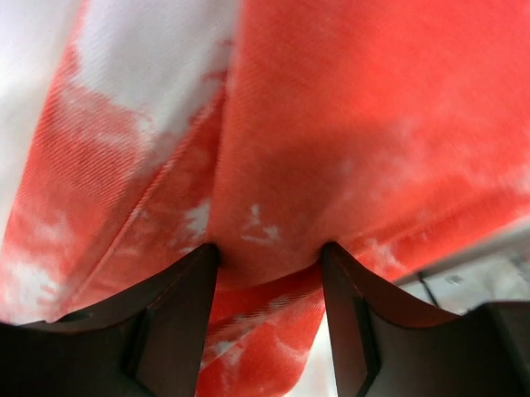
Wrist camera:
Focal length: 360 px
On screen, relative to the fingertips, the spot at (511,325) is lower.
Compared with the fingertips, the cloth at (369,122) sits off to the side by 1.3 inches right.
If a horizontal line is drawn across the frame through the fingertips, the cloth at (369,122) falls above it.
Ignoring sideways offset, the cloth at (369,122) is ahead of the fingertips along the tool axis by 0.2 inches.
